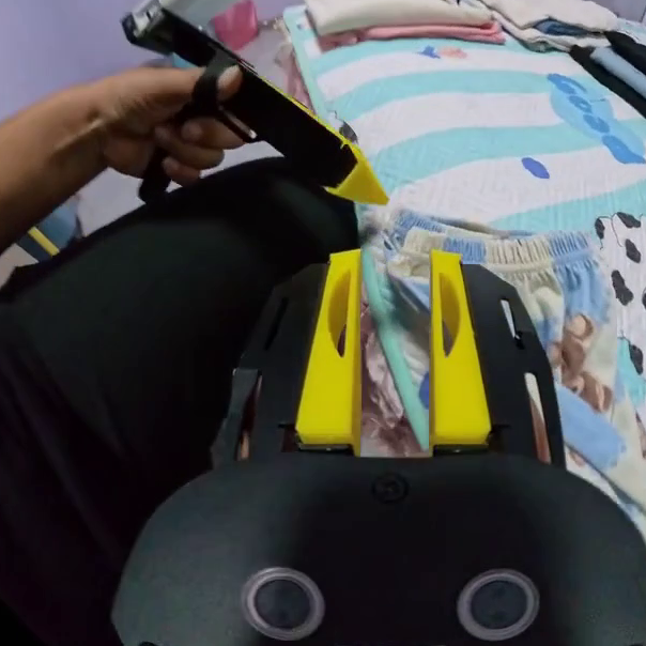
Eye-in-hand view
Q: I'd like to know the distance between the surface at [615, 217] and the surface at [364, 507]. A rough figure will do. Don't use digits.
A: twelve inches
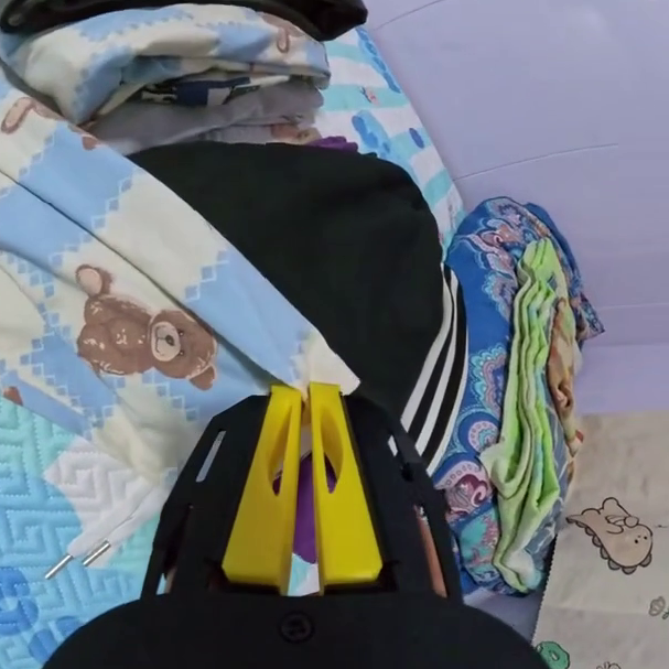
Q: I'd like to know the distance between the surface at [461, 539] and the surface at [568, 276]. A rough figure will do. Don't use digits.
A: thirty-one inches
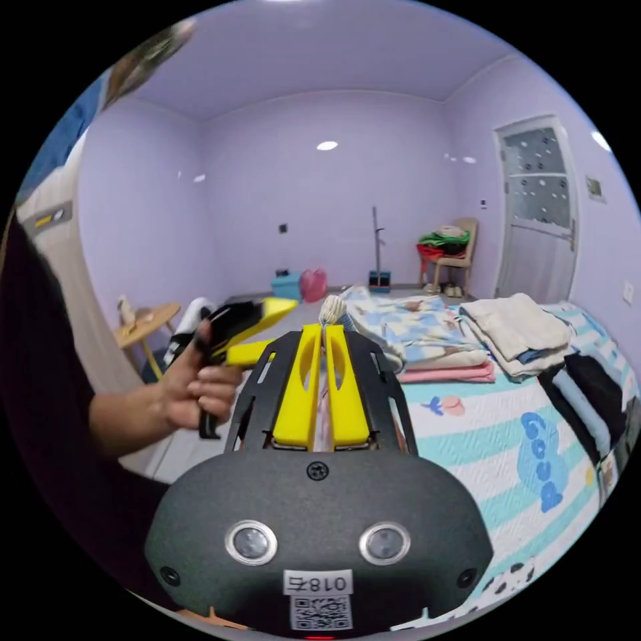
Q: I'd like to know the distance between the surface at [312, 203] and the surface at [445, 261]. A rough figure will do. Don't use digits.
A: fifty-nine inches
